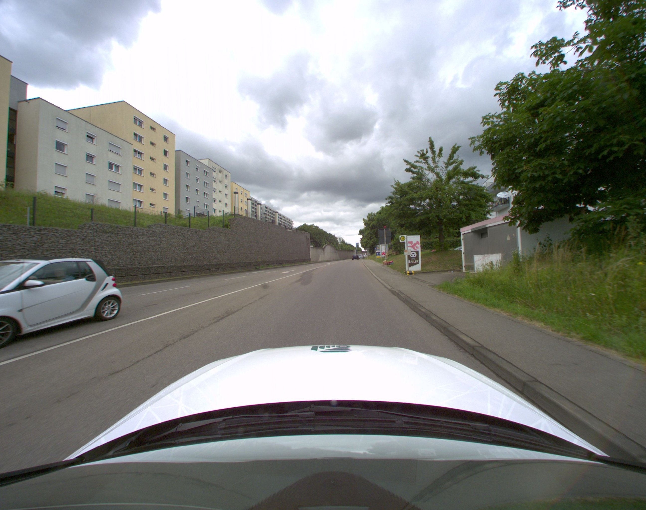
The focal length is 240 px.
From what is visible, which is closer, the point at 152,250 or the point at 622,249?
the point at 622,249

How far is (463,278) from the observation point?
8290 mm

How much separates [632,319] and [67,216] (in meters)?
21.9

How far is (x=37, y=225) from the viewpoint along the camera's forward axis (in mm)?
11474

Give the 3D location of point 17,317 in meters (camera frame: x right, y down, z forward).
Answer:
(-5.50, 1.13, 4.29)

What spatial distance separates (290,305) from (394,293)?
4.00 m

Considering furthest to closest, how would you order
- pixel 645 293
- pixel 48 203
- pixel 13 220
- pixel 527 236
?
pixel 48 203 → pixel 13 220 → pixel 527 236 → pixel 645 293

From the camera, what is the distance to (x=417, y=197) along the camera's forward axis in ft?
57.7

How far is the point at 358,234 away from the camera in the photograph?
7216cm

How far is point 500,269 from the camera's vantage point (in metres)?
6.91

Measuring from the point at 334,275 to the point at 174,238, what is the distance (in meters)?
12.1

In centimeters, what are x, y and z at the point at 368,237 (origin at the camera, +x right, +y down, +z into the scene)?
(1175, -456, 6879)

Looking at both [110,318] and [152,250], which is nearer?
[110,318]

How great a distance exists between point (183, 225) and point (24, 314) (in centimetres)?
1784

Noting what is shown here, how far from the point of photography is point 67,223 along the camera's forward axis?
12.7 metres

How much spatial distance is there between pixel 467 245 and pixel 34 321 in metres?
16.7

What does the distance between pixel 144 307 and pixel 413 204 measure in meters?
17.6

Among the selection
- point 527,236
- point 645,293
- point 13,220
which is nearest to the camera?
point 645,293

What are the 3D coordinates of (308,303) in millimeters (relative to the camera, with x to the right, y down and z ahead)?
(-576, 1512, 7442)

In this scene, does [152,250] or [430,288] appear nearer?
[430,288]

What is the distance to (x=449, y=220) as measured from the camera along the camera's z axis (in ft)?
57.0

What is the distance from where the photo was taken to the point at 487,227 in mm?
11881

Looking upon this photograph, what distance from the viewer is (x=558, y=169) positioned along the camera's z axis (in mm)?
6144
